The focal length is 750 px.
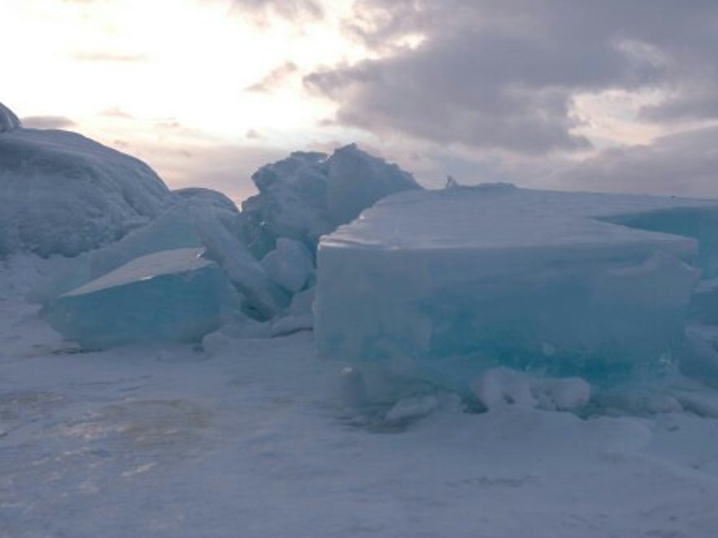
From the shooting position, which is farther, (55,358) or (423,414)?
(55,358)

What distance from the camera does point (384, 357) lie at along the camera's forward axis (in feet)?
15.1

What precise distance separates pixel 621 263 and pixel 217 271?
4161mm

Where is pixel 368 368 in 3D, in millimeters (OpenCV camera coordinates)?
(66, 647, 4847)

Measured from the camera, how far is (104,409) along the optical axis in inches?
192

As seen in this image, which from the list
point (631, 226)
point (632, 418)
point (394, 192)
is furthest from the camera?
point (394, 192)

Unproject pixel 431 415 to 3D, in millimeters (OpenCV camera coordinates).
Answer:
(429, 861, 4349)

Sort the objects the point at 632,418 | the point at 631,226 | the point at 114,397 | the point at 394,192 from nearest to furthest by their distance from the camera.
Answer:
the point at 632,418
the point at 114,397
the point at 631,226
the point at 394,192

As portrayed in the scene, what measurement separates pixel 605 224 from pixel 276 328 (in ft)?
10.8

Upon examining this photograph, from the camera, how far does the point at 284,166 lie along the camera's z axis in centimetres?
982

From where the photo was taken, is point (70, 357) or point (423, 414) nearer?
point (423, 414)

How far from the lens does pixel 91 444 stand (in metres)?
4.05

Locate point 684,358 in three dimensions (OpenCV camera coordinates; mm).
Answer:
(2395, 660, 5324)

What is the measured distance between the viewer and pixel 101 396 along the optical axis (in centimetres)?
528

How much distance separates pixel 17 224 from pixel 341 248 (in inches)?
436

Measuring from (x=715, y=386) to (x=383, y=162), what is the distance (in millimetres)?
4761

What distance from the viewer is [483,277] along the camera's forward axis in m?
4.36

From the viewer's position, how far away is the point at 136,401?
5.10 m

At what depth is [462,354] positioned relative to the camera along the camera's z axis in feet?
14.6

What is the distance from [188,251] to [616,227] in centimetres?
500

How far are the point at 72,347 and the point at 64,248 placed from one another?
23.3ft

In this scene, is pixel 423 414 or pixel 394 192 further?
pixel 394 192

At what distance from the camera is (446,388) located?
15.2 feet
